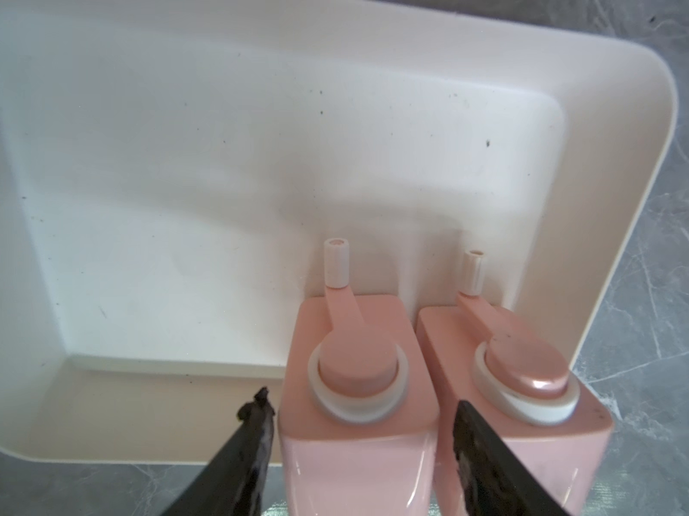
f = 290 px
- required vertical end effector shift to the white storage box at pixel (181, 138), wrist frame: Up by 7.3 centimetres
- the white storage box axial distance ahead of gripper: 7.4 centimetres
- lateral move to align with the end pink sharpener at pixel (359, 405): Left by 0.2 centimetres
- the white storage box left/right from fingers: Left by 8.2 centimetres
